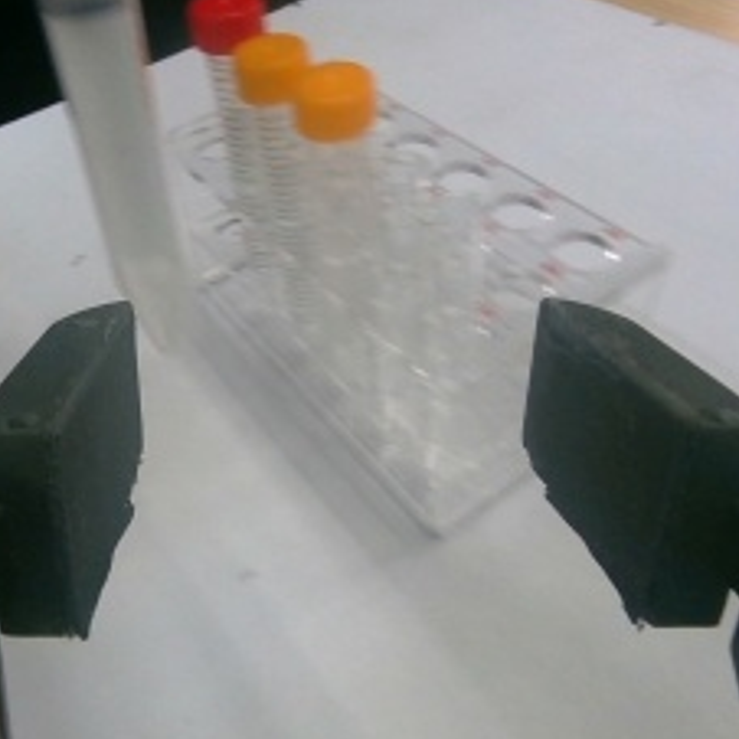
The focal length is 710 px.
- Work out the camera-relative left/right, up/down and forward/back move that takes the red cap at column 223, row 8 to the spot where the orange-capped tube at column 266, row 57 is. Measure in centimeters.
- 1.2 centimetres right, 1.8 centimetres down and 1.1 centimetres back
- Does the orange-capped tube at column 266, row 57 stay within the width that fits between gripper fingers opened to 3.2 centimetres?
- Yes
